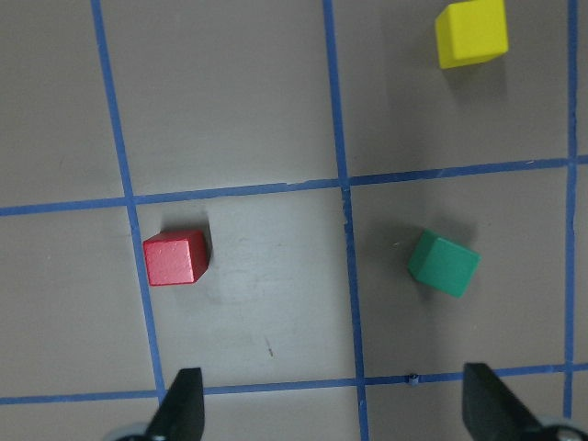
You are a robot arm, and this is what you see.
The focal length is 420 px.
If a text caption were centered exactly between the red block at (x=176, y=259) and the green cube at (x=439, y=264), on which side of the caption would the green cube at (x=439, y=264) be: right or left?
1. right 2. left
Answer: 1
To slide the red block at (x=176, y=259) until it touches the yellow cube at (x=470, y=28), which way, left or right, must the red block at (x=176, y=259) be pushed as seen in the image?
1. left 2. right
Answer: 2
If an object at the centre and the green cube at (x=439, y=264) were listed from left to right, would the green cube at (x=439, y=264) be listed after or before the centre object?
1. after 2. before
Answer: 1
